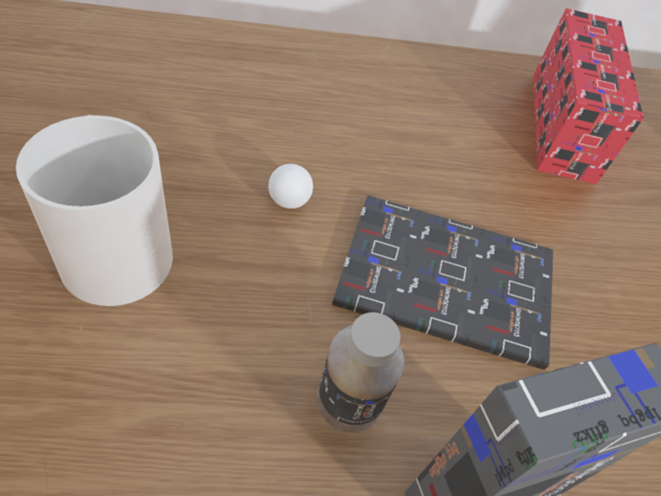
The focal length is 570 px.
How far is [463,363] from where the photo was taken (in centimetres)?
45.3

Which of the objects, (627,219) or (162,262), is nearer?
(162,262)

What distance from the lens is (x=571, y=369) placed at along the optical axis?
0.26 m

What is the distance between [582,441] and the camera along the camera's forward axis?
0.781ft

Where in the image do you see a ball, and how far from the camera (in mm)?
[290, 186], 497 mm

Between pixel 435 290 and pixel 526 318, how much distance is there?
0.259ft

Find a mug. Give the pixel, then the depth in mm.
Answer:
(107,235), 379 mm

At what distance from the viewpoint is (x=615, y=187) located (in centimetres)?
60.4

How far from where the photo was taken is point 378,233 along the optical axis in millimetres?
511

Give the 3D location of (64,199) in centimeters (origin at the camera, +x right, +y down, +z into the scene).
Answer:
(-20.5, -3.7, 44.0)

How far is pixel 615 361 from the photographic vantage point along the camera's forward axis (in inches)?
10.40

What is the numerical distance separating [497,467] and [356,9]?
2.420 ft

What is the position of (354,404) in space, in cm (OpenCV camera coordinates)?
(1.5, 10.1, 36.9)

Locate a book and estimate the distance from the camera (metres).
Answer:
(450, 281), 0.489 metres

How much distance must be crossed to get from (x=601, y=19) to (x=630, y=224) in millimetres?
236

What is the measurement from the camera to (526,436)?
0.24 m

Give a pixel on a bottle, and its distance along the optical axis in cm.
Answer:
[360, 373], 34.9 cm

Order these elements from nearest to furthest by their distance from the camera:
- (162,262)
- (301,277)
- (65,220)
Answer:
(65,220)
(162,262)
(301,277)

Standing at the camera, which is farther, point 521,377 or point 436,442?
point 521,377

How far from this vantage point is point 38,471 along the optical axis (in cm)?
36.6

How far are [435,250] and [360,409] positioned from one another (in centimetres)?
18.4
